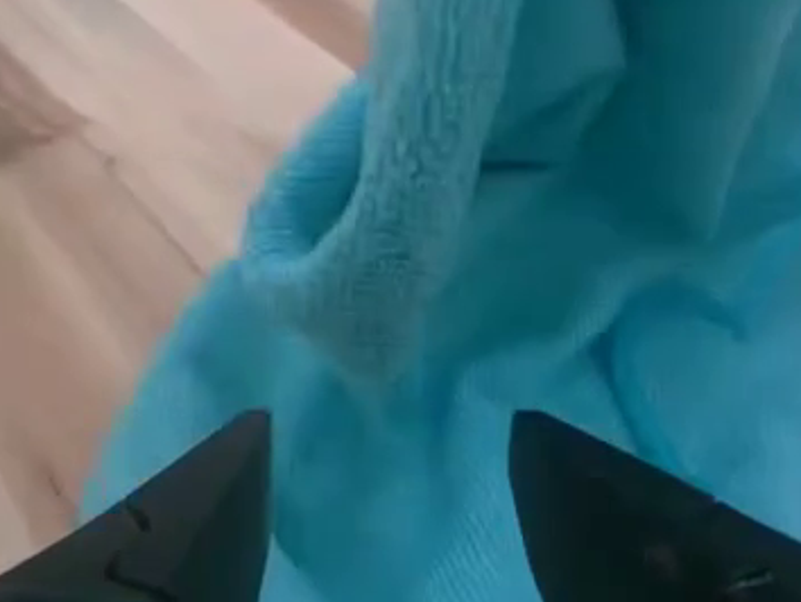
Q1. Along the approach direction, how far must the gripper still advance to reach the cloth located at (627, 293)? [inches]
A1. 3.2 inches

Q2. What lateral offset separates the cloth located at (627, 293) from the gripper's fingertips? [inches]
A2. right 2.7 inches

